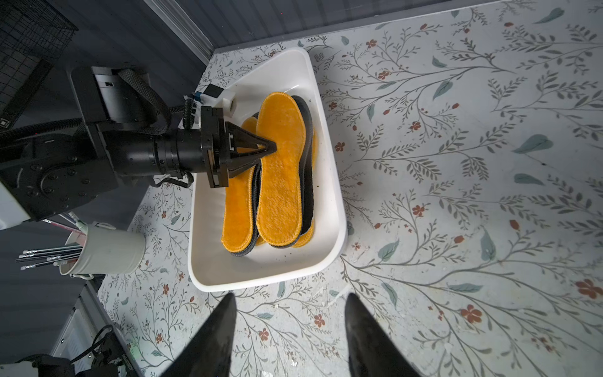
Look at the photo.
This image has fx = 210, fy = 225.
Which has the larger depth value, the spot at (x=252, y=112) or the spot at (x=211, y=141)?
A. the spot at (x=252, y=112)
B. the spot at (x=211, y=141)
A. the spot at (x=252, y=112)
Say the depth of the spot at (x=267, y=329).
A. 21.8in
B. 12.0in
B. 12.0in
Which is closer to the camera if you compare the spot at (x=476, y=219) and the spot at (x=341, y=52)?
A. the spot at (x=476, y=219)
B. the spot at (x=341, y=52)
A. the spot at (x=476, y=219)
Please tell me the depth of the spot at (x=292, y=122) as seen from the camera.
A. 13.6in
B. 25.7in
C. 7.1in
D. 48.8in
A. 13.6in
